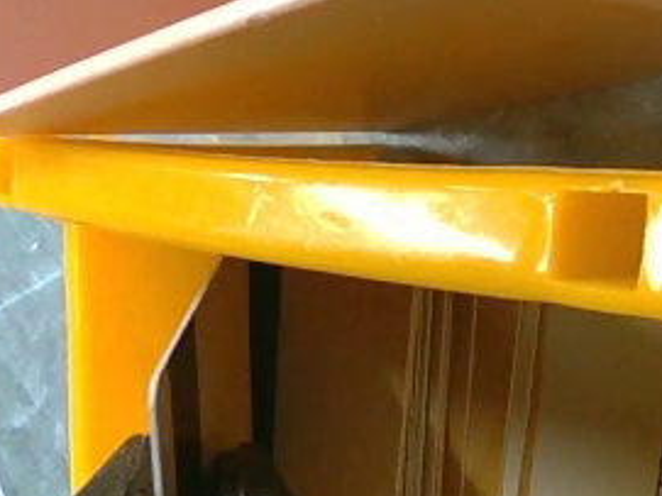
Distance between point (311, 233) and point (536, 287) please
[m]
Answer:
0.023 m
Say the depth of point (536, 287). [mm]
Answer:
76 mm
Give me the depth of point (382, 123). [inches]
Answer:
6.8 in
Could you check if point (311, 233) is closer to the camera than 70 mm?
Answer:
No
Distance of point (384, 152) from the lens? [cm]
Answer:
18.4 cm
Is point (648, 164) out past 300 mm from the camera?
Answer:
No
